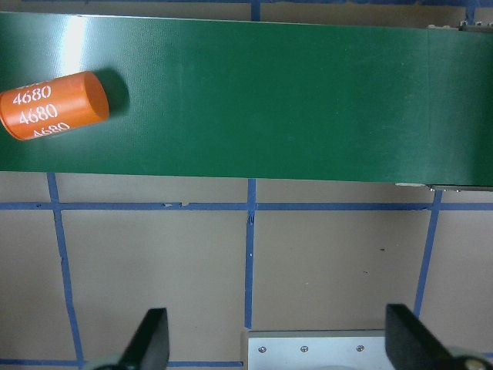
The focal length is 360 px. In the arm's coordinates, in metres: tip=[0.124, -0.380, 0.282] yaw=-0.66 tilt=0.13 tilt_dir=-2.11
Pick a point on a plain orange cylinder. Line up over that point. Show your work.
Plain orange cylinder: at (62, 104)
Where the gripper would land: (254, 176)
Error right in the picture ≈ -0.169 m
Error up in the picture ≈ 0.092 m
Picture right, in the arm's axes = (cos(yaw), sin(yaw)) = (cos(-0.66), sin(-0.66)) = (0.790, -0.613)
Picture up, in the arm's axes = (-sin(yaw), cos(yaw)) = (0.613, 0.790)
Move = error right × picture right + error up × picture up = -0.169 × (0.790, -0.613) + 0.092 × (0.613, 0.790) = (-0.077, 0.176) m
Goal = tip + move = (0.124, -0.380) + (-0.077, 0.176) = (0.047, -0.204) m
Distance to move = √((-0.077)² + 0.176²) = 0.192 m
Lined up before moving (within 0.02 m)? 0.192 ≥ 0.02, so no
